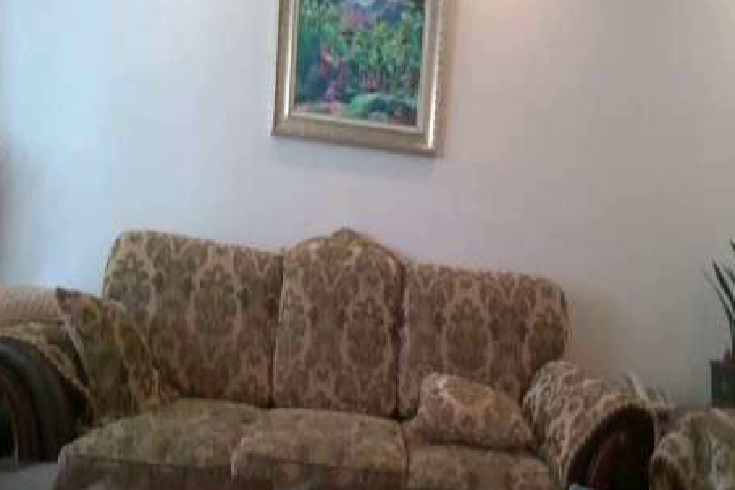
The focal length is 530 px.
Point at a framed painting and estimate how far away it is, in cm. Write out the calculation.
Position in the image: (359, 21)
Edge pixels: (278, 48), (441, 56)
Apparent span = sqrt((441 - 278)^2 + (56 - 48)^2) = 163 px
Actual span ≈ 77.5 cm
Depth = focal length * actual span / apparent span = 530 * 77.5 / 163 = 252.0 cm
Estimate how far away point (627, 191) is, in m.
2.648
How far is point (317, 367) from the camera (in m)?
2.223
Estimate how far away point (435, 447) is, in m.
1.832
